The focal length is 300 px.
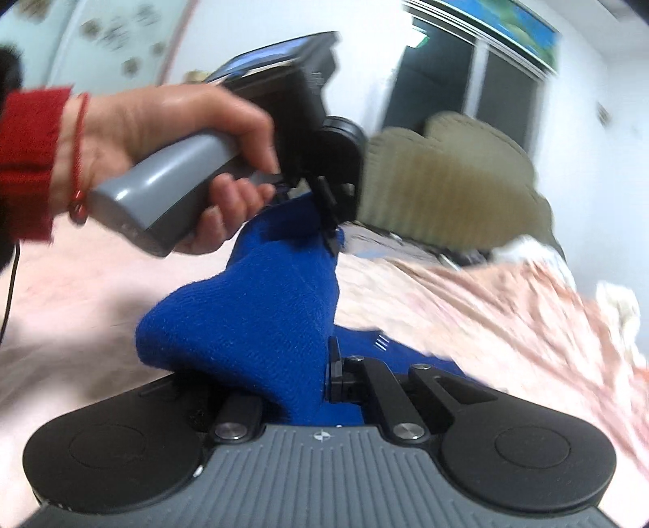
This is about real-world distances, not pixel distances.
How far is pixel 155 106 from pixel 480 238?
1822 mm

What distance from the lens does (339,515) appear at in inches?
1.39

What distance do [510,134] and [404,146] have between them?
0.760 metres

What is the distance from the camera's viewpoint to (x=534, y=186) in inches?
59.63

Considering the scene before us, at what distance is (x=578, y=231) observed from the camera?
5.401 ft

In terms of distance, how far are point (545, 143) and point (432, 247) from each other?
1.124 m

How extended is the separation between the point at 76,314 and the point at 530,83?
232.9 centimetres

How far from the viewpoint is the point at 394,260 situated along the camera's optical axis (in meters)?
0.799

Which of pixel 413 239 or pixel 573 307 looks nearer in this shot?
pixel 573 307

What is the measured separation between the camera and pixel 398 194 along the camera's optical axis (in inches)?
59.55

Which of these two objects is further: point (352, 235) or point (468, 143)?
point (468, 143)

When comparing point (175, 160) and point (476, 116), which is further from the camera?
point (476, 116)

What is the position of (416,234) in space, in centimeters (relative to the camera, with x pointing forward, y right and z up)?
(159.7, 52.4, 20.1)

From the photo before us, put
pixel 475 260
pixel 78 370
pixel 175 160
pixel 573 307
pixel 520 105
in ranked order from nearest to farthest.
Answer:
pixel 175 160, pixel 78 370, pixel 573 307, pixel 475 260, pixel 520 105

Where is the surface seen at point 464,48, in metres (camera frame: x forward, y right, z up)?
(1.288, 0.862, 1.336)

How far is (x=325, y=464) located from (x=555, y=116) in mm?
2318

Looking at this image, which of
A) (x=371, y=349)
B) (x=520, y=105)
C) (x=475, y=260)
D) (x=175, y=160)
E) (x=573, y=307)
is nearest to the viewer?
(x=175, y=160)

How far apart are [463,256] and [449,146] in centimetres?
64.3

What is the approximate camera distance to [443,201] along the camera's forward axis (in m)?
1.531

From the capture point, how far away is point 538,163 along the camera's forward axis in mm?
1488

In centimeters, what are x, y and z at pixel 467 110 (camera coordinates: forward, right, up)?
(141.0, 84.2, 92.1)

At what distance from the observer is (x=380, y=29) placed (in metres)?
1.247

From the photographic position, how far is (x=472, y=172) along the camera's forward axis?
147.2cm
